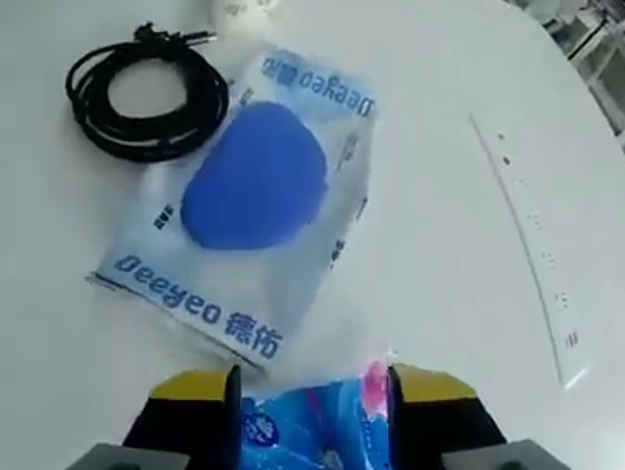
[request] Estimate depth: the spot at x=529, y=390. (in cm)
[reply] 25.0
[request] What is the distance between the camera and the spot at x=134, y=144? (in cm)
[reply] 20.5
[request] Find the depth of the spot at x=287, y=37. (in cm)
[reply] 31.6
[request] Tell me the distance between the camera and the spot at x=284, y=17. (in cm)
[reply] 32.9
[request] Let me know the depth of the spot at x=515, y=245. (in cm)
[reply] 30.8
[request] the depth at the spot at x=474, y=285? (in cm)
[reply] 27.2
